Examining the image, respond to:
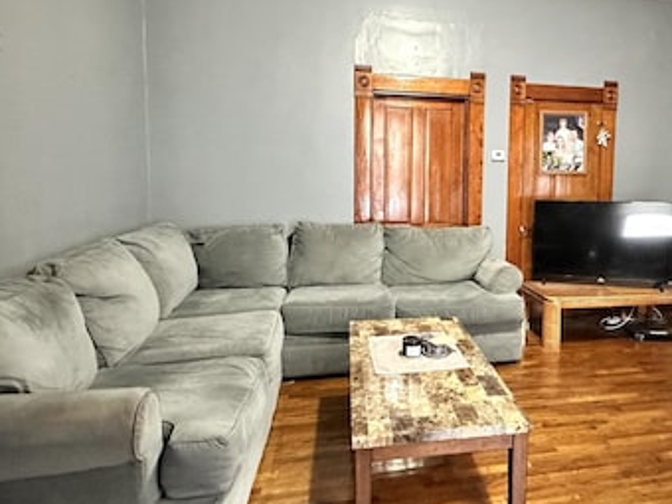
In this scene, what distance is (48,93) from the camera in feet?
8.64

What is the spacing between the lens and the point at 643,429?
222cm

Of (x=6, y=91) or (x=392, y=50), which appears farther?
(x=392, y=50)

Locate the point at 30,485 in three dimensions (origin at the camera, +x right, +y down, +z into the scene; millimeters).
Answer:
(-736, 584, 1548)

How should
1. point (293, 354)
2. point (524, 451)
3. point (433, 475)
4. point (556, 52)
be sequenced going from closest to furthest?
1. point (524, 451)
2. point (433, 475)
3. point (293, 354)
4. point (556, 52)

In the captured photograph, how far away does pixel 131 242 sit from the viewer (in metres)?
3.08

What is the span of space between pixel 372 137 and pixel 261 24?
114 centimetres

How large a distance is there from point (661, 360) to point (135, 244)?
3338mm

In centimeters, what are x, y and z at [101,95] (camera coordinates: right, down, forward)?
(-127, -92, 319)

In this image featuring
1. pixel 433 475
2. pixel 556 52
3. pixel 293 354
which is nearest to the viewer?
pixel 433 475

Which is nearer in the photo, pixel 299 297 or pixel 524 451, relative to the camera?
pixel 524 451

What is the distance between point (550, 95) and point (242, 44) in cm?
246

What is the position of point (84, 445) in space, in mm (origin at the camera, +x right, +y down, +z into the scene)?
(-609, 488, 1520)

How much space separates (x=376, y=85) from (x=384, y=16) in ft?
1.75

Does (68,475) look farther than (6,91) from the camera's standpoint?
No

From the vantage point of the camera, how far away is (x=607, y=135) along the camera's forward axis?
3829 millimetres

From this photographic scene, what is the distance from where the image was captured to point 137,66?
3.73m

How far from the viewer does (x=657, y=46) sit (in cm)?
368

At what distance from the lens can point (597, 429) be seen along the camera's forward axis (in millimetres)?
2267

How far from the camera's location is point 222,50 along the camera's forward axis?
151 inches

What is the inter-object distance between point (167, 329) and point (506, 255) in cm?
262

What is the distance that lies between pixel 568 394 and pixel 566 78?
262 cm

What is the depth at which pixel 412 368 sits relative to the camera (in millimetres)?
2029
